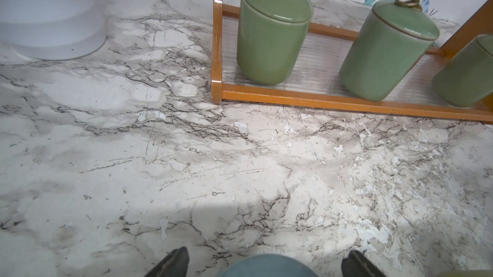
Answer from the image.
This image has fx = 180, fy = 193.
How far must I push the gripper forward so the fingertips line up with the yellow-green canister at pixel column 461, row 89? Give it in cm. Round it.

22

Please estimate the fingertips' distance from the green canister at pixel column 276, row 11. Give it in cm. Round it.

18

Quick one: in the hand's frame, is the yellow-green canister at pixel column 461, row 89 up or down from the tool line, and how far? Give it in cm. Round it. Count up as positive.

4

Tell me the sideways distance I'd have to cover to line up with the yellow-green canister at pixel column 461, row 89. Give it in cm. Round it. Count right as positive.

30

